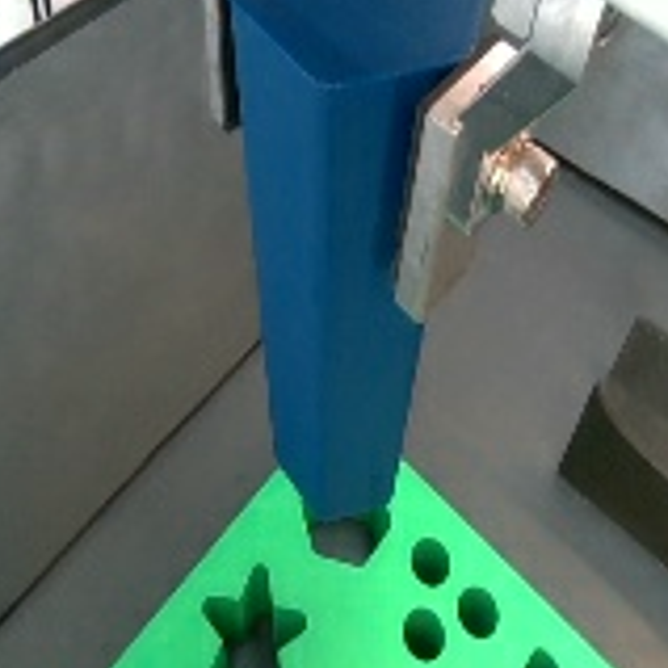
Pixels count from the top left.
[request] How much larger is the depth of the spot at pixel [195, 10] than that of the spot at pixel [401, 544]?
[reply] 9.0 centimeters
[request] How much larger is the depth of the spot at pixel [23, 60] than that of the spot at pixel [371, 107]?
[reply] 27.6 centimeters
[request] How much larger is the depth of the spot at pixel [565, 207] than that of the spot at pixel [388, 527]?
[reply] 19.3 centimeters
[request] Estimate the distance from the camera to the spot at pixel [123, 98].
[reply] 43.6 centimeters
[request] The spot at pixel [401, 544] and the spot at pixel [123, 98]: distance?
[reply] 28.3 centimeters
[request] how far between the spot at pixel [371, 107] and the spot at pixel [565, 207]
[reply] 51.7 centimeters
